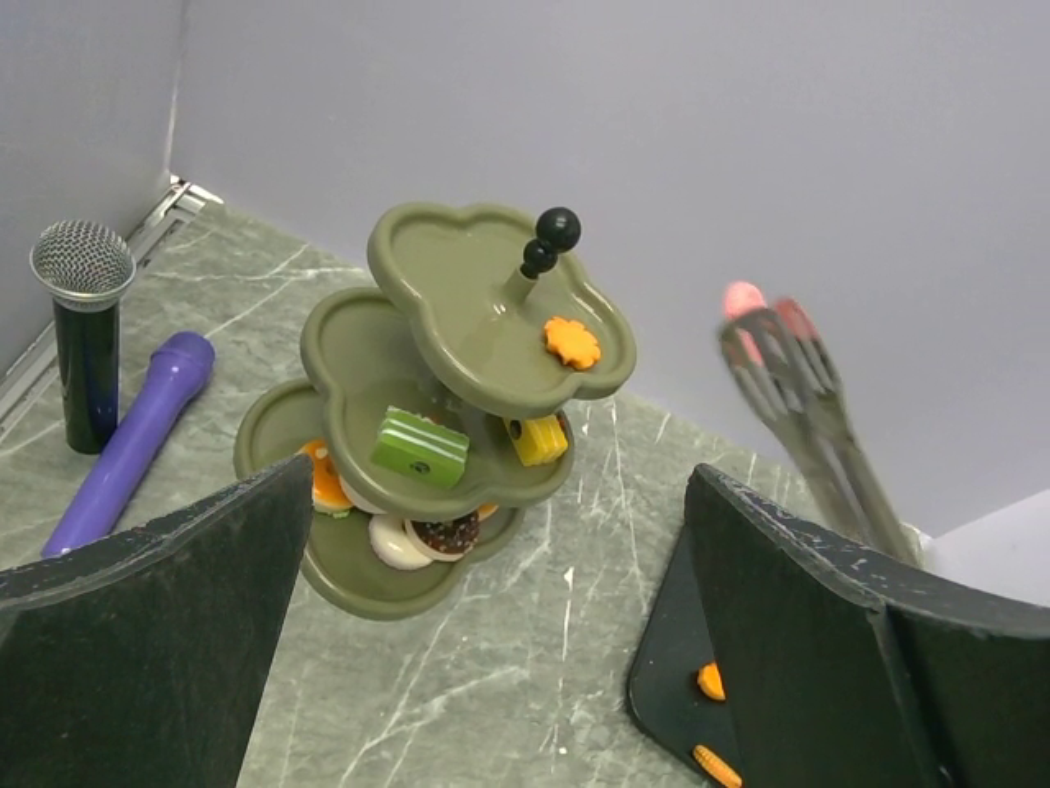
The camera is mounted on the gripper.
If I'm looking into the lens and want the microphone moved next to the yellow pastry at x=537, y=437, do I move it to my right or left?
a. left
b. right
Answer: a. left
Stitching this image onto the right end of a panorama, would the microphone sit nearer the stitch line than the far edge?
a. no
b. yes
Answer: b. yes
